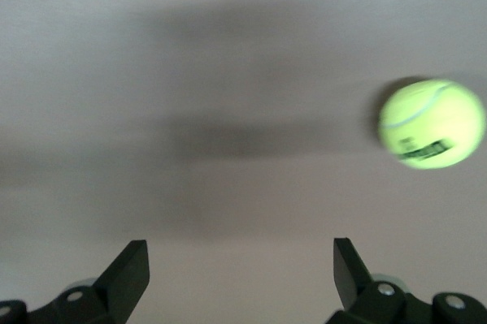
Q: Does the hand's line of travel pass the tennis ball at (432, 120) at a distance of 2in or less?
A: No
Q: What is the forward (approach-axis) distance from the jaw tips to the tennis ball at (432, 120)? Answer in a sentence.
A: The along-axis distance from the fingertips to the tennis ball at (432, 120) works out to 5.4cm.
